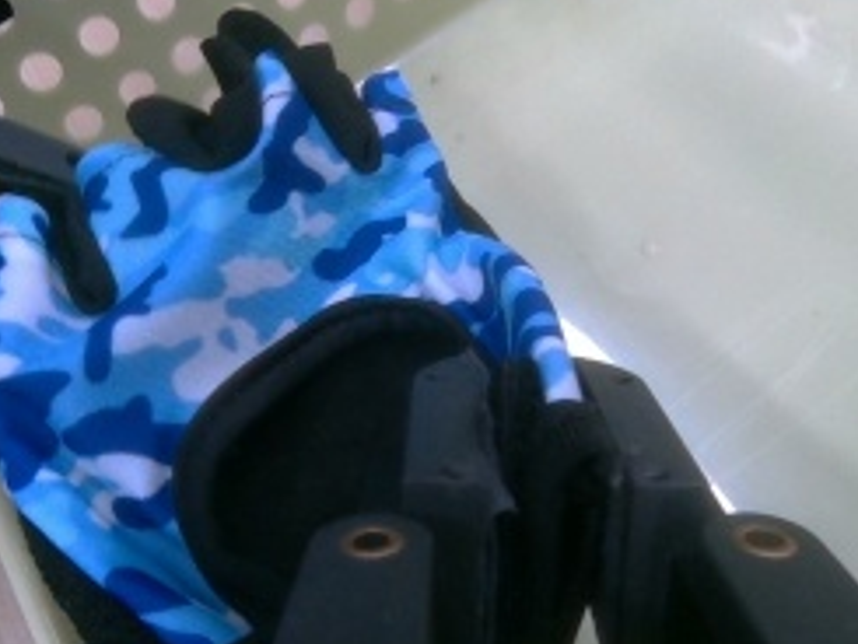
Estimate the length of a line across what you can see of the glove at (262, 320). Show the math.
Actual span ≈ 6.6 cm
Opposite edges: (10, 489), (450, 196)
Span in the image = √((450 - 10)² + (489 - 196)²) = 529 px
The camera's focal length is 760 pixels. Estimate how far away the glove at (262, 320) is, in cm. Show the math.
Distance = focal length · actual span / span in the image = 760 · 6.6 / 529 = 9.5 cm
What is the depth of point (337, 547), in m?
0.066
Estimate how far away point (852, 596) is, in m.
0.061
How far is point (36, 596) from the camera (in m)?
0.174
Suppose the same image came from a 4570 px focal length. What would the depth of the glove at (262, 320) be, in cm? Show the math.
Distance = focal length · actual span / span in the image = 4570 · 6.6 / 529 = 57.0 cm
